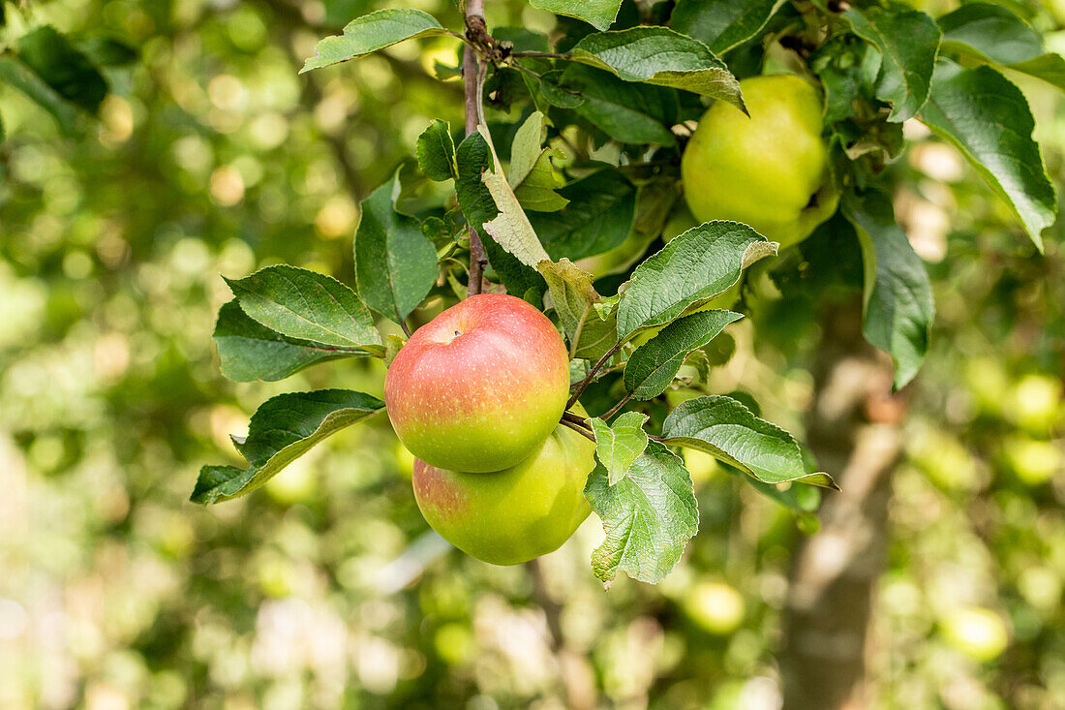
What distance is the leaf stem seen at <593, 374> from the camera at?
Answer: 43.8 centimeters
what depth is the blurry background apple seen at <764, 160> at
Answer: 50.5 centimeters
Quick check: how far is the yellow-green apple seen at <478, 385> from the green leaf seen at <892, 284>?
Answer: 26.2 centimeters
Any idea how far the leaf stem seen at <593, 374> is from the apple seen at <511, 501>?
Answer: 5.8 centimeters
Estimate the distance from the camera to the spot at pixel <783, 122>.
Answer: 51.1 centimeters
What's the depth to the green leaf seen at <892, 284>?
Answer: 56.6 centimeters
